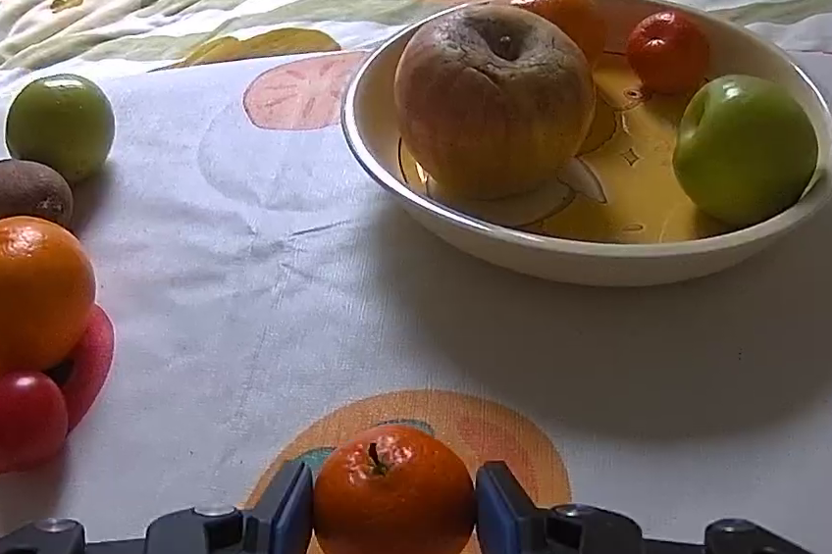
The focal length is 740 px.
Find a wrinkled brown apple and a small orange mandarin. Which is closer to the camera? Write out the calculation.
Wrinkled brown apple: at (492, 98), depth ~ 22.8 cm
Small orange mandarin: at (393, 505), depth ~ 12.9 cm
Depths: 12.9 < 22.8
Answer: small orange mandarin
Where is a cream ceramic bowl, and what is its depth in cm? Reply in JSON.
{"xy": [585, 263], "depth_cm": 21.1}
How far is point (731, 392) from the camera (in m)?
0.207
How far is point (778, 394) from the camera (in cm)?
20.3
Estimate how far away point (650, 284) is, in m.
0.228
